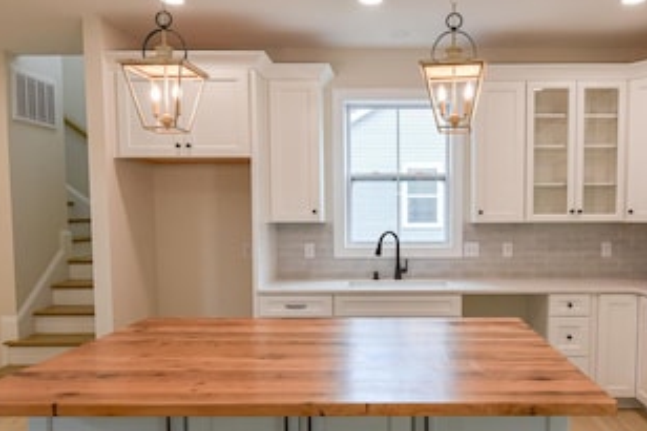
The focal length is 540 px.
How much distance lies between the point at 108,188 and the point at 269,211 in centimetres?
110

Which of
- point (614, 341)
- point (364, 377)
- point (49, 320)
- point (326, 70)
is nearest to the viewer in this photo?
point (364, 377)

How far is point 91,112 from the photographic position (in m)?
4.03

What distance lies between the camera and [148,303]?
14.9 ft

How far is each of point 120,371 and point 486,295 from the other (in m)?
2.92

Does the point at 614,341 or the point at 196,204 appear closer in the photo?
the point at 614,341

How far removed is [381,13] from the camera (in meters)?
3.62

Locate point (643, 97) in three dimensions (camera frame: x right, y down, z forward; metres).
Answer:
(2.38, -0.87, 3.74)

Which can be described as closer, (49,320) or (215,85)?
(215,85)

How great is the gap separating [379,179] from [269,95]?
1069mm

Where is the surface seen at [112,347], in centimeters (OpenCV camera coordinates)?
(-84, 55, 232)

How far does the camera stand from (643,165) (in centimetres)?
371

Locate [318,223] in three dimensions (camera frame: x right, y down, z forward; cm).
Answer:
(-1, 8, 447)

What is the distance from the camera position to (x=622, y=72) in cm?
383

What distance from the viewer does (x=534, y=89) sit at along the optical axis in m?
3.98

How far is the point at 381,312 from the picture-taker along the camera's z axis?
12.5 ft

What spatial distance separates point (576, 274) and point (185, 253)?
322 cm

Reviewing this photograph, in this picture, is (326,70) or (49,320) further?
(49,320)

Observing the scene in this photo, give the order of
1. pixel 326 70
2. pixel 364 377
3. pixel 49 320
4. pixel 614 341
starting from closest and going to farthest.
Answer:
pixel 364 377, pixel 614 341, pixel 326 70, pixel 49 320

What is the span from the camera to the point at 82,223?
6.15 metres

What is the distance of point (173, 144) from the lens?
3998 mm

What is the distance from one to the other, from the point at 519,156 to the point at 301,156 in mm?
1666

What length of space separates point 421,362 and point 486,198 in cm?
243
